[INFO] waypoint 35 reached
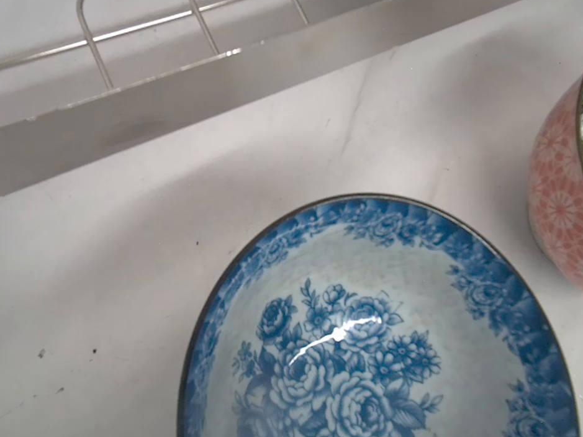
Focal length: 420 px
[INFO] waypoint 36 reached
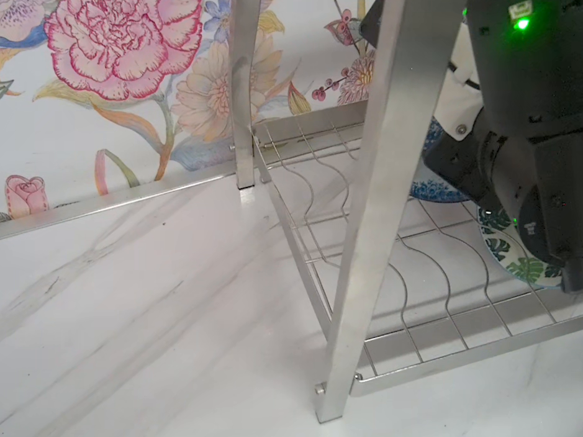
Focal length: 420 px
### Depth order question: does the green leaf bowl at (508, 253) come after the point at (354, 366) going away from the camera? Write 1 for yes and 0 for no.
1

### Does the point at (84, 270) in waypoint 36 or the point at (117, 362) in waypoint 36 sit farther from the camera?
point at (84, 270) in waypoint 36

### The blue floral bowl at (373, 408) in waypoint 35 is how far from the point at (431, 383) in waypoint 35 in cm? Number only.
2.4

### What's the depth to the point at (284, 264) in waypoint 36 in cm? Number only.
43.3

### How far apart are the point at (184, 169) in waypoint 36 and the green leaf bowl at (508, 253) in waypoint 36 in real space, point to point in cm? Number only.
37.8

